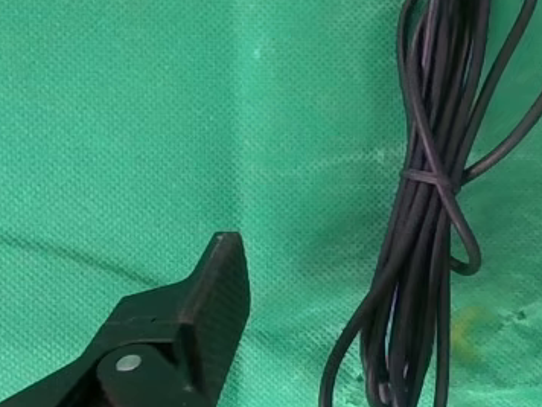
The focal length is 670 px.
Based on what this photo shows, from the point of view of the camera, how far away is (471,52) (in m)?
0.155

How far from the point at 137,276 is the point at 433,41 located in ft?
0.302

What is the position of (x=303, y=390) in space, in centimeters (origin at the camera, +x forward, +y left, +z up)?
(17.7, -0.9, -5.0)

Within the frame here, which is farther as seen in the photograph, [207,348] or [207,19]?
[207,19]

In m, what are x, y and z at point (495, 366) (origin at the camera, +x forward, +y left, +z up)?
(0.177, -0.062, -0.046)

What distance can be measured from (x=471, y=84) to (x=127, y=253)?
0.094 metres

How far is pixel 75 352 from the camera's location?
0.573 ft

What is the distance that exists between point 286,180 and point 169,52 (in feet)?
0.136

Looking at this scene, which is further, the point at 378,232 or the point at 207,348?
the point at 378,232

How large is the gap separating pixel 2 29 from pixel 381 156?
3.66 inches

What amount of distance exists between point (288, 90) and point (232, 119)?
1.6 centimetres

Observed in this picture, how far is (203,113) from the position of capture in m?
0.169

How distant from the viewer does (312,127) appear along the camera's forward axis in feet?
0.556

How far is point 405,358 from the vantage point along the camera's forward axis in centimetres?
16.4

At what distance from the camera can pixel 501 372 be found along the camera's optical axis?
0.177 m

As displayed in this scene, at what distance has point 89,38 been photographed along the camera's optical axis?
168mm

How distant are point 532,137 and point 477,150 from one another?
1.6cm

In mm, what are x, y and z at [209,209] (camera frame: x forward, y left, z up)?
(172, 14, -2)

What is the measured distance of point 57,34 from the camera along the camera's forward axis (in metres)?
0.168

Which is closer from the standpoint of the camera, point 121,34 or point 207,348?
point 207,348

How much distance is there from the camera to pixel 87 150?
17.0 centimetres
